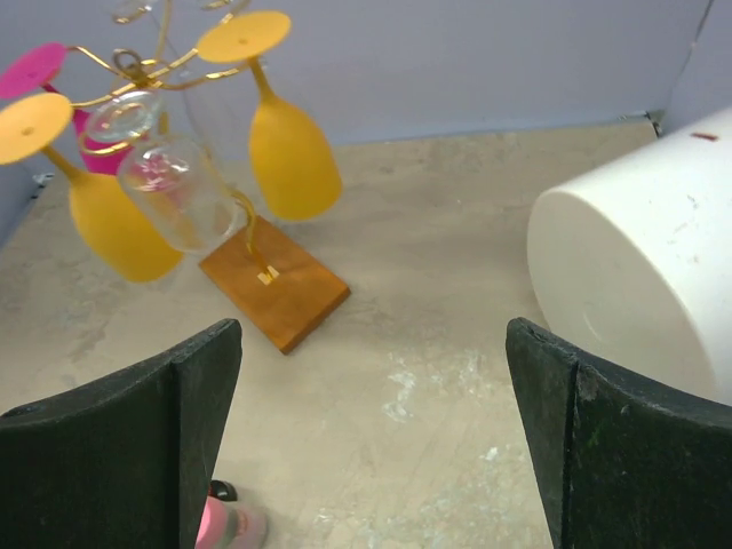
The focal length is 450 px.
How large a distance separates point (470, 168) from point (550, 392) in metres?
0.615

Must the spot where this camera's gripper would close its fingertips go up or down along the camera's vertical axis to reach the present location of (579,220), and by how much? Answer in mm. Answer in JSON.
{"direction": "up", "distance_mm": 61}

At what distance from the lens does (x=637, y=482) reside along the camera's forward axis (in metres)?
0.076

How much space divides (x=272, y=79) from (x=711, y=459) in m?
0.763

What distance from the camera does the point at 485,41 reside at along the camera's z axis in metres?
0.629

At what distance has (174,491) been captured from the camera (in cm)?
10.1

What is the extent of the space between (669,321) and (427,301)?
31.9cm

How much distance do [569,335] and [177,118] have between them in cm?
72.2

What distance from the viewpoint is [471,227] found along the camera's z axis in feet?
2.054

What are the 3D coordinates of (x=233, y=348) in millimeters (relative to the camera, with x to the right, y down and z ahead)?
(-45, 22, 146)

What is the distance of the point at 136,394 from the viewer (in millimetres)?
91

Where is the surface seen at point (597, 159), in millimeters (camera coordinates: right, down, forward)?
(326, -176, 648)

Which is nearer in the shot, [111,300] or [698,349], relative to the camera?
[698,349]

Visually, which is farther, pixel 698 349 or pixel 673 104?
pixel 673 104

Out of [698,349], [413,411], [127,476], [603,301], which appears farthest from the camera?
[413,411]

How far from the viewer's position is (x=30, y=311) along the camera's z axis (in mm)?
707

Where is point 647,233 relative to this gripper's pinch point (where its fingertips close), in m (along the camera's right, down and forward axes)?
(0.178, -0.046, 0.137)

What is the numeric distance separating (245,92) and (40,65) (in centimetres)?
35.3

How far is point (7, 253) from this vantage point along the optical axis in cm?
79.7

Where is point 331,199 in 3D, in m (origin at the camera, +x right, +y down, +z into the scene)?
(-0.042, -0.081, 0.449)

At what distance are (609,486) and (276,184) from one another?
0.376 m

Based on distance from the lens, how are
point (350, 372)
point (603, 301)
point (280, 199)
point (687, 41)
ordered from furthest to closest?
point (687, 41) > point (350, 372) > point (280, 199) > point (603, 301)

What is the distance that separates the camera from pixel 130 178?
1.066ft

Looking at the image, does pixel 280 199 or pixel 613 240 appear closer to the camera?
pixel 613 240

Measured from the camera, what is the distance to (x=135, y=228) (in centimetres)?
40.8

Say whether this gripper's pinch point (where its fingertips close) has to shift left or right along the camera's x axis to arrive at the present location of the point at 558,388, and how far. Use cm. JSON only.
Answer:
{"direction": "right", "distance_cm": 4.6}

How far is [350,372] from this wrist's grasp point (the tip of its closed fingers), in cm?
40.9
